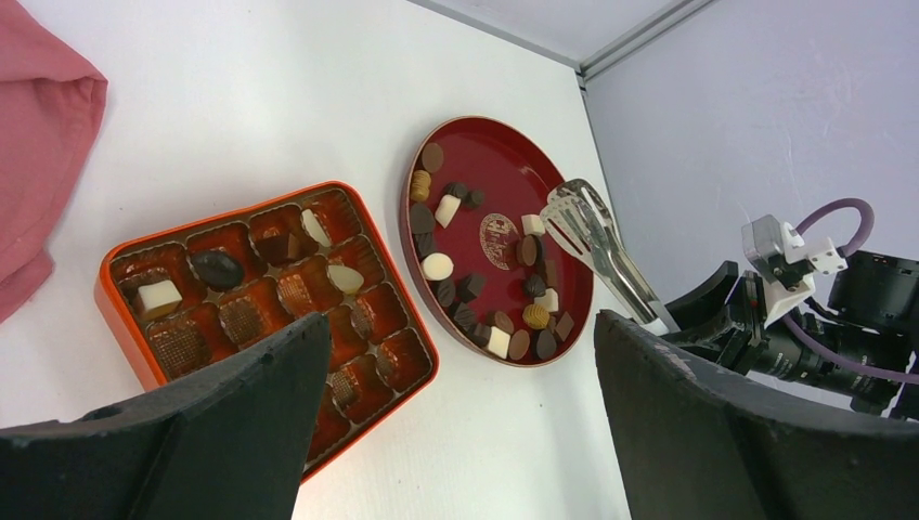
### In the camera image, is the pink cloth at (52, 86) up or down from the orange gridded box at (384, 354)?
up

### As pictured, are the gripper fingers to the left or the right of the pink cloth at (52, 86)?
right

### gripper goes 8 centimeters forward, fingertips short of the orange gridded box at (384, 354)? Reply YES or NO.
YES

### is the orange gridded box at (384, 354) on the left or right of the robot's hand in this shot?
left

### Does a 8 centimeters forward stroke of the gripper carry the fingertips past the pink cloth at (52, 86)? Reply YES or NO.
NO

